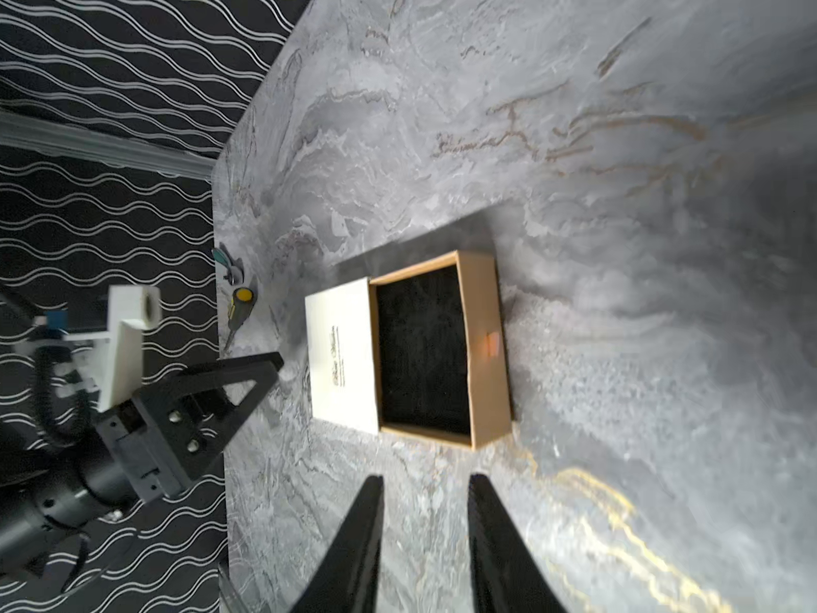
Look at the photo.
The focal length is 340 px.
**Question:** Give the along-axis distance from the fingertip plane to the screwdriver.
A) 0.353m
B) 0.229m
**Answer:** A

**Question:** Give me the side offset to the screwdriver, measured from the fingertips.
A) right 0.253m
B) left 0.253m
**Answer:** B

